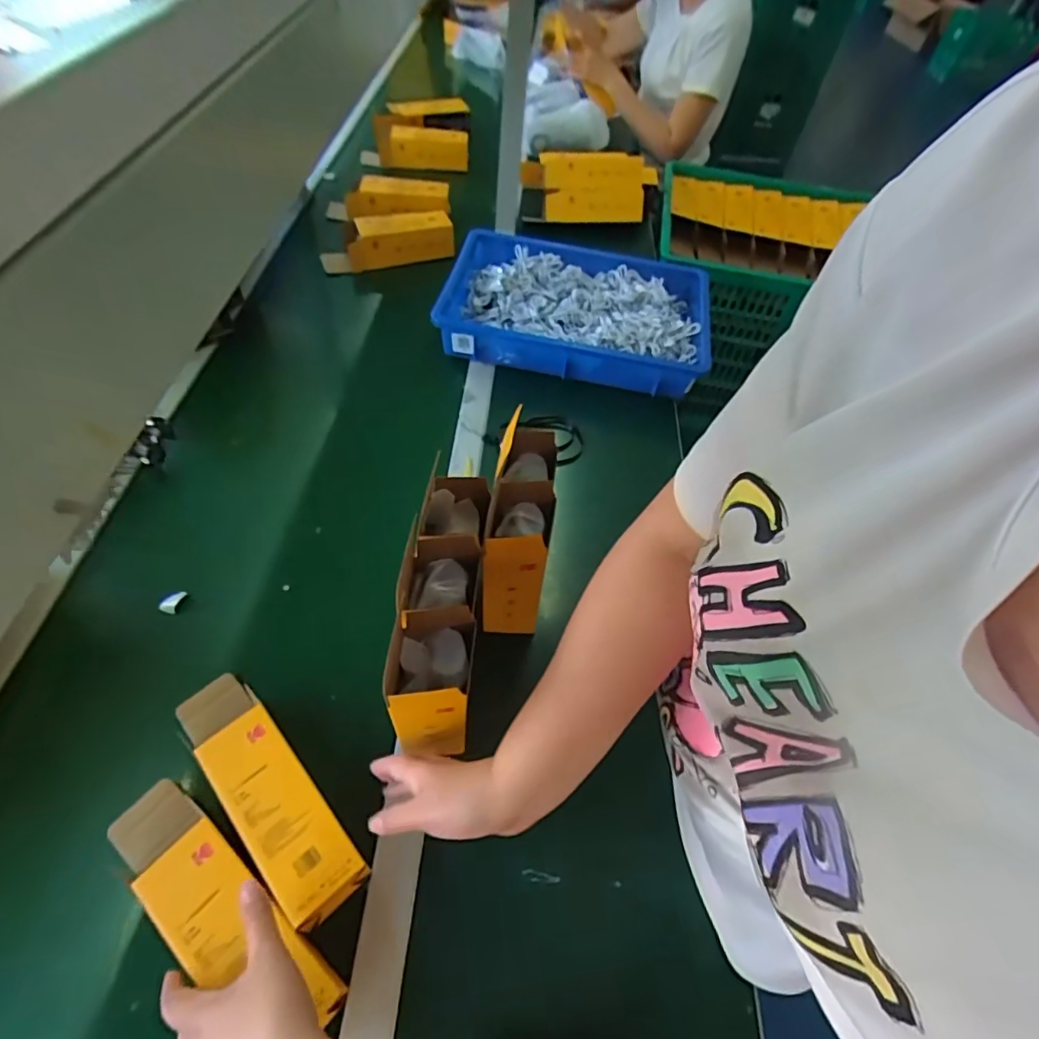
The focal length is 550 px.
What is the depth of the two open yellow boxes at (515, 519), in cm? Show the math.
Edges: (521, 405), (488, 632)
True span ≈ 24.5 cm
Span in the image = √((521 − 488)² + (632 − 405)²) = 229 px
Distance = focal length × true span ÷ span in the image = 550 × 24.5 ÷ 229 = 58.8 cm
